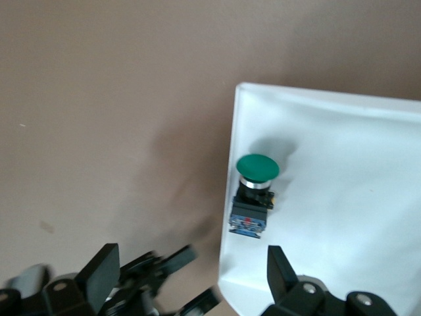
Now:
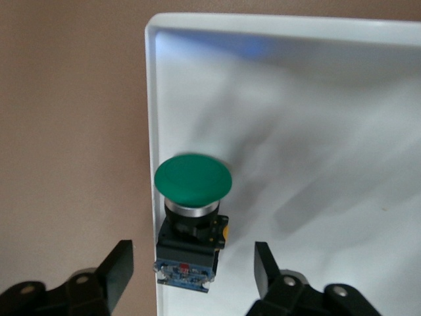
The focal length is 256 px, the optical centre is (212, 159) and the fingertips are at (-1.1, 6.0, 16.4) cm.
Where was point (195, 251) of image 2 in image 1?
[255, 210]
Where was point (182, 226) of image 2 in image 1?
[249, 194]
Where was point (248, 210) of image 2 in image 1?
[287, 190]
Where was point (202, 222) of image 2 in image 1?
[261, 192]
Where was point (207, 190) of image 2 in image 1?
[266, 173]
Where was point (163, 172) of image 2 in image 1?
[241, 161]
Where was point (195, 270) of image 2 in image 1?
[254, 223]
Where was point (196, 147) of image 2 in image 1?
[259, 151]
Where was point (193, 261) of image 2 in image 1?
[254, 216]
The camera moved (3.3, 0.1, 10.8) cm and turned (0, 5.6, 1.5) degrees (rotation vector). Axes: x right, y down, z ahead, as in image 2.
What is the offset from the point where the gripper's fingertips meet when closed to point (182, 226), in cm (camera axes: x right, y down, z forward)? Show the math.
Same point in image 1: (249, 194)
Lens distortion: small
Corrected for the turn = (249, 194) rotated by (0, -5.6, -1.5) degrees = (225, 193)
Disparity in x = 225 - 182 = 43 px
Pixels from centre = 225 - 212 = 13 px
Depth = (focal length × move right - pixels from centre × move ahead) / disparity = (256 × 3.3 - 13 × 10.8) / 43 = (844.8 - 140.4) / 43 = 704.4 / 43 = 16.4 cm
Right of the camera = (x - centre x) × depth / focal length = (182 - 212) × 16.4 / 256 = -1.9 cm
Down from the camera = (y - centre y) × depth / focal length = (226 - 159) × 16.4 / 256 = 4.3 cm
Offset = (right, down, depth) - fingertips = (-1.9, 4.3, 16.4) - (-1.1, 6.0, 16.4) = (-0.8, -1.7, 0.0) cm
Between the fingers? maybe
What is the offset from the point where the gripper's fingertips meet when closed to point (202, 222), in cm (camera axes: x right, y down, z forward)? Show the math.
Same point in image 1: (261, 192)
Lens distortion: small
Corrected for the turn = (261, 192) rotated by (0, -5.6, -1.5) degrees = (236, 191)
Disparity in x = 236 - 202 = 34 px
Pixels from centre = 236 - 212 = 24 px
Depth = (focal length × move right - pixels from centre × move ahead) / disparity = (256 × 3.3 - 24 × 10.8) / 34 = (844.8 - 259.2) / 34 = 585.6 / 34 = 17.2 cm
Right of the camera = (x - centre x) × depth / focal length = (202 - 212) × 17.2 / 256 = -0.7 cm
Down from the camera = (y - centre y) × depth / focal length = (222 - 159) × 17.2 / 256 = 4.2 cm
Offset = (right, down, depth) - fingertips = (-0.7, 4.2, 17.2) - (-1.1, 6.0, 16.4) = (0.4, -1.8, 0.8) cm
Between the fingers? maybe
